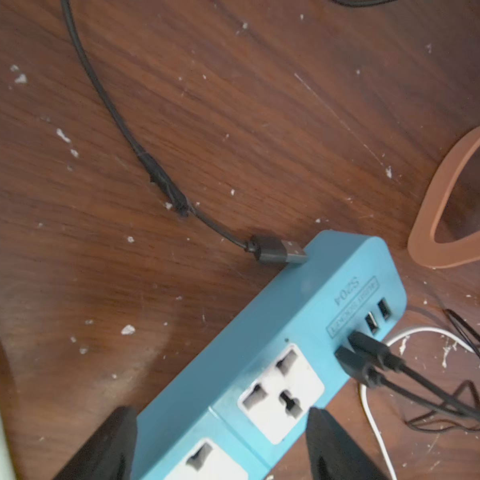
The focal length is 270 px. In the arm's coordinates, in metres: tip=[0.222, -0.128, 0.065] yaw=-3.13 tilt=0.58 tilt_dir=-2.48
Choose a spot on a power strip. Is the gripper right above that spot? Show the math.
Power strip: pixel (223, 424)
Spot straight below the gripper: (179, 350)
Gap right in the image ≈ 0.006 m
Gap up in the image ≈ -0.016 m
Image right, in the arm's axes = (cos(yaw), sin(yaw)) = (cos(-3.13), sin(-3.13)) = (-1.000, -0.012)
Image up, in the arm's axes = (-sin(yaw), cos(yaw)) = (0.012, -1.000)
Move = gap right × image right + gap up × image up = 0.006 × (-1.000, -0.012) + (-0.016) × (0.012, -1.000) = (-0.006, 0.016) m
New position = tip + move = (0.222, -0.128) + (-0.006, 0.016) = (0.216, -0.112) m
Distance to move = √((-0.006)² + 0.016²) = 0.017 m
Lined up (within 0.02 m)? 0.017 < 0.02, so yes
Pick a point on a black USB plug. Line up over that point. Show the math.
Black USB plug: pixel (273, 251)
Spot straight below the gripper: (179, 350)
Gap right in the image ≈ 0.043 m
Gap up in the image ≈ 0.046 m
Image right, in the arm's axes = (cos(yaw), sin(yaw)) = (cos(-3.13), sin(-3.13)) = (-1.000, -0.012)
Image up, in the arm's axes = (-sin(yaw), cos(yaw)) = (0.012, -1.000)
Move = gap right × image right + gap up × image up = 0.043 × (-1.000, -0.012) + 0.046 × (0.012, -1.000) = (-0.042, -0.047) m
New position = tip + move = (0.222, -0.128) + (-0.042, -0.047) = (0.180, -0.175) m
Distance to move = √((-0.042)² + (-0.047)²) = 0.063 m
Lined up before the move (within 0.02 m)? 0.063 ≥ 0.02, so no
